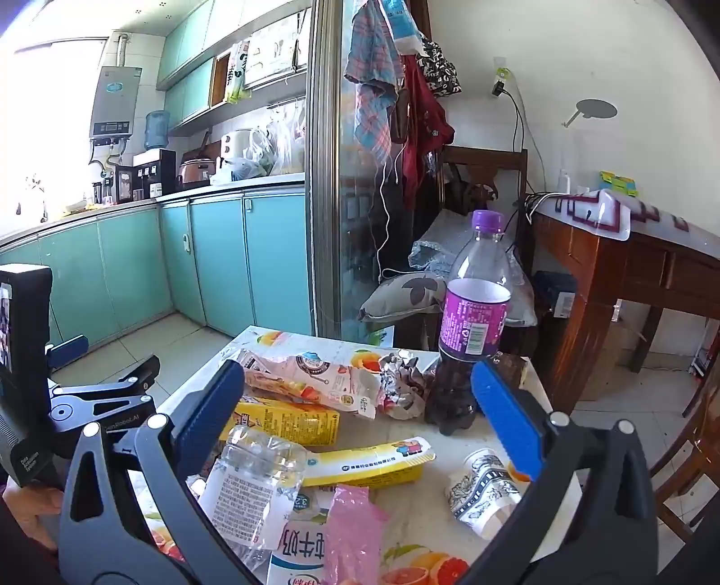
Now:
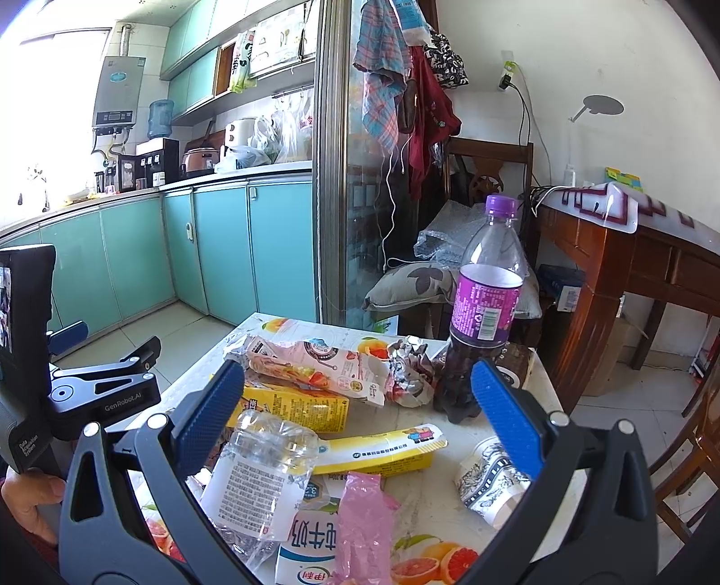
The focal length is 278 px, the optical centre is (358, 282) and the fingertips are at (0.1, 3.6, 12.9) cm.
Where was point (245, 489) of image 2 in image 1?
[235, 500]
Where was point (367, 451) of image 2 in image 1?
[356, 464]
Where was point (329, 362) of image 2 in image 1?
[320, 376]
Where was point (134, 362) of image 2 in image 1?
[132, 382]
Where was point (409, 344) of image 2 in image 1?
[399, 357]
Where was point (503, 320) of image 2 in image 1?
[491, 334]
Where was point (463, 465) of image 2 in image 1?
[453, 477]
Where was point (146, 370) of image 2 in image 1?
[143, 391]
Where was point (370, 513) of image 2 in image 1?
[358, 525]
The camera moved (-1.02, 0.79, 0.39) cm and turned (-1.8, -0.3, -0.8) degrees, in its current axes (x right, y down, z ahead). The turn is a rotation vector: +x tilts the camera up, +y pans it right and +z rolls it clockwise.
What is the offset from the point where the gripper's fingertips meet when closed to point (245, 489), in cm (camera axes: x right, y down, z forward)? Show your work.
Same point in image 1: (235, 500)
Lens distortion: too large to triangulate
Depth by eye ≈ 11.9 cm
Right of the camera ≈ -6.7 cm
Down from the camera ≈ 12.3 cm
From the fingertips = (right, down, depth) - fingertips = (-6.7, 12.3, 11.9) - (0.1, 3.6, 12.9) = (-6.8, 8.7, -1.0) cm
Would the fingertips close on that exact spot? no
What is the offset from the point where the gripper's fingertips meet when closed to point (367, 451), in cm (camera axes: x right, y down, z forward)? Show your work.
Same point in image 1: (356, 464)
Lens distortion: too large to triangulate
Depth by eye ≈ 19.7 cm
Right of the camera ≈ 0.7 cm
Down from the camera ≈ 13.9 cm
From the fingertips = (right, down, depth) - fingertips = (0.7, 13.9, 19.7) - (0.1, 3.6, 12.9) = (0.6, 10.3, 6.8) cm
Would the fingertips close on that exact spot? no
